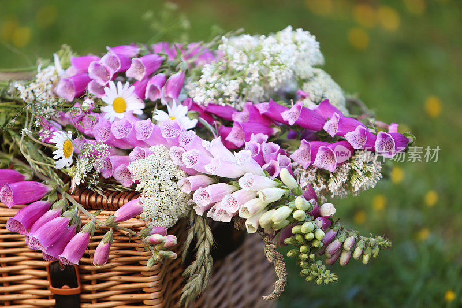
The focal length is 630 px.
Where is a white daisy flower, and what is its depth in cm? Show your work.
Location: (176, 115)
Endpoints: (156, 110), (197, 121)
Span in pixels = sqrt((197 - 156)^2 + (121 - 110)^2) = 42 px
Real span: about 4.1 cm
Distance from the camera = focal length * real span / span in pixels = 630 * 4.1 / 42 = 61.5 cm
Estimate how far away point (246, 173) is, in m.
0.549
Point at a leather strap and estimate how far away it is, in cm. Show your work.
Location: (64, 284)
Endpoints: (56, 261), (73, 307)
Span in pixels = sqrt((73 - 56)^2 + (307 - 261)^2) = 49 px
Real span: about 4.6 cm
Distance from the camera = focal length * real span / span in pixels = 630 * 4.6 / 49 = 59.1 cm
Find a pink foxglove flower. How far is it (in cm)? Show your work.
Location: (27, 216)
Endpoints: (8, 229), (49, 202)
Span in pixels = sqrt((49 - 8)^2 + (229 - 202)^2) = 49 px
Real span: about 4.4 cm
Distance from the camera = focal length * real span / span in pixels = 630 * 4.4 / 49 = 56.6 cm
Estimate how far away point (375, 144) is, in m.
0.577
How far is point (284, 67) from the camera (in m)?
0.646
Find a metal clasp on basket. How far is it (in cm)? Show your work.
Location: (64, 287)
Endpoints: (47, 276), (81, 290)
Span in pixels = sqrt((81 - 47)^2 + (290 - 276)^2) = 37 px
Real span: about 3.5 cm
Distance from the camera = focal length * real span / span in pixels = 630 * 3.5 / 37 = 59.6 cm
